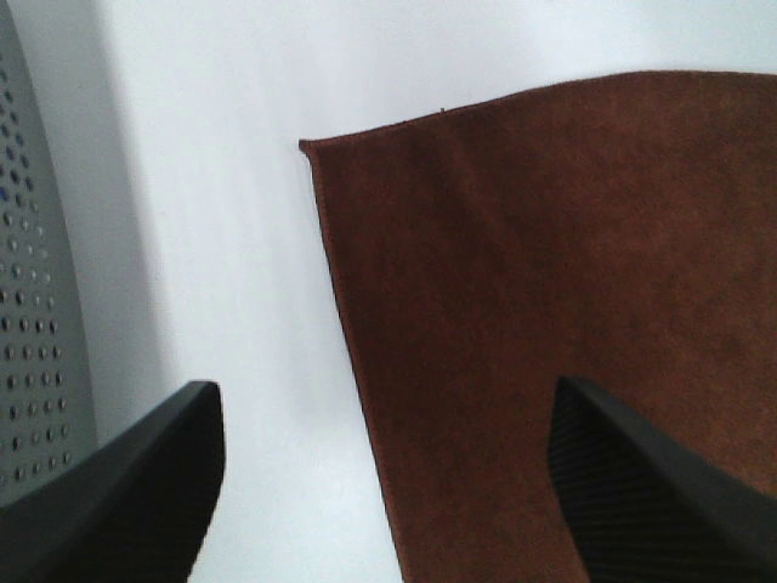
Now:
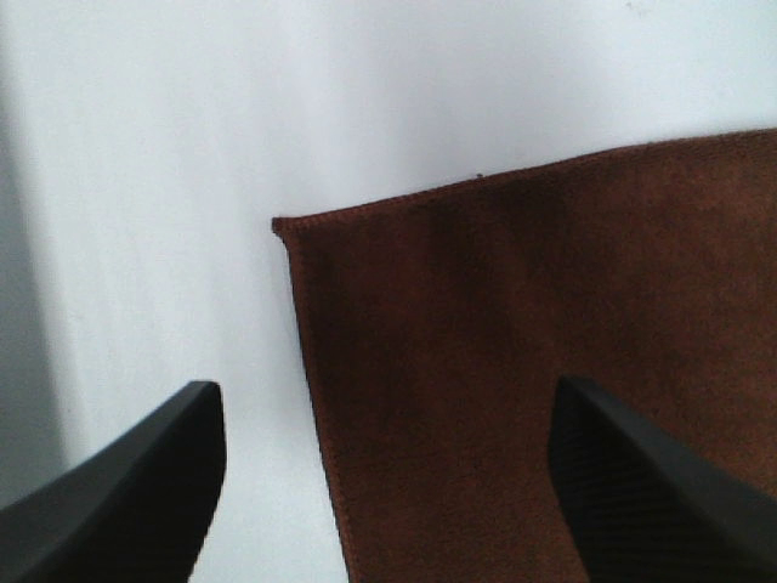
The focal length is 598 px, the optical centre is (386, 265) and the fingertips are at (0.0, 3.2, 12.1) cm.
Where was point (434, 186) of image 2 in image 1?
[411, 117]
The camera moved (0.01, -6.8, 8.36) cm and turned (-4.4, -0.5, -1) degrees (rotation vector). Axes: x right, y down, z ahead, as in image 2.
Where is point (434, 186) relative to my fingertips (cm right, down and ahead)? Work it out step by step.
Same point in image 1: (411, 117)
Lens distortion: small
With the camera's turn undone = (411, 117) rotated by (4.4, 0.5, 1) degrees = (420, 68)
Parallax in y = 68 - 186 = -118 px
Pixels from centre = 68 - 265 = -197 px
Depth = (focal length * move down - pixels from centre * move ahead) / parallax = (598 * (-6.8) - (-197) * 8.36) / (-118) = (-4066.4 - (-1646.92)) / (-118) = -2419.48 / (-118) = 20.5 cm
Right of the camera = (x - centre x) * depth / focal length = (434 - 386) * 20.5 / 598 = 1.6 cm
Down from the camera = (y - centre y) * depth / focal length = (186 - 265) * 20.5 / 598 = -2.7 cm
From the fingertips = (right, down, depth) - fingertips = (1.6, -2.7, 20.5) - (0.0, 3.2, 12.1) = (1.6, -5.9, 8.4) cm
Would closing now pinch that exact spot? no
